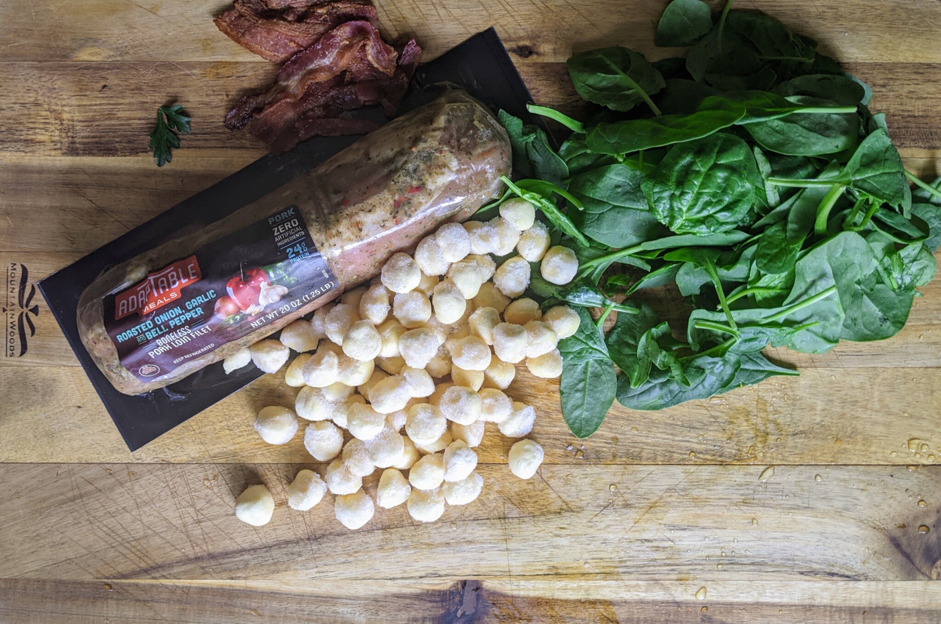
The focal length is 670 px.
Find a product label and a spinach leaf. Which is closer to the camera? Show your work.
Product label: pixel (218, 294), depth ≈ 37.1 cm
Spinach leaf: pixel (585, 378), depth ≈ 42.5 cm
Compare the depths: 37.1 < 42.5
Closer: product label
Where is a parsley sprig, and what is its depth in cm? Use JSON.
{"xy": [167, 132], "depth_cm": 42.0}
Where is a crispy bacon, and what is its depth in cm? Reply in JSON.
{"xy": [329, 87], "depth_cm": 42.5}
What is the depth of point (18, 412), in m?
0.434
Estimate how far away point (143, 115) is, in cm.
42.7
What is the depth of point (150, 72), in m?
0.426
